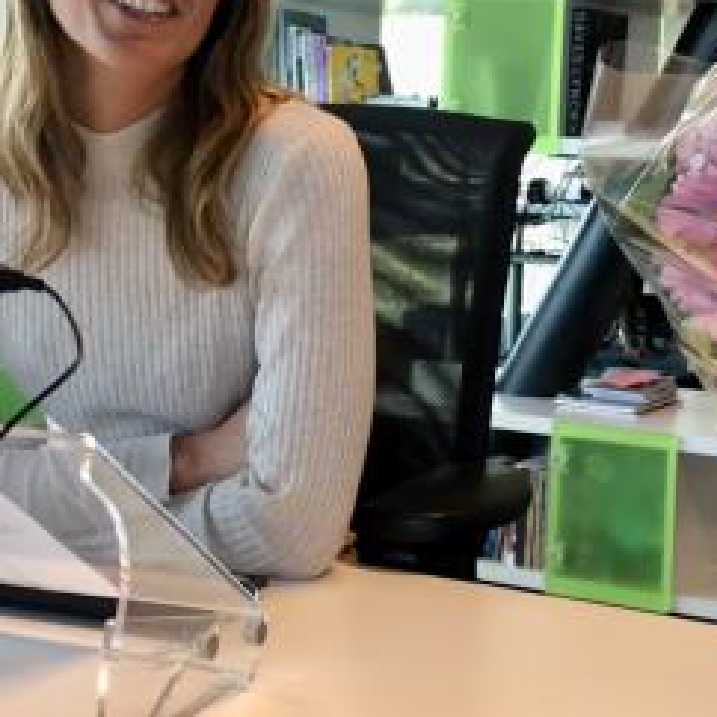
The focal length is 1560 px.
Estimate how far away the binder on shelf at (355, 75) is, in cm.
434.8
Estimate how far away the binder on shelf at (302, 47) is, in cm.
428.5
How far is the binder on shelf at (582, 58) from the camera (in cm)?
373.4
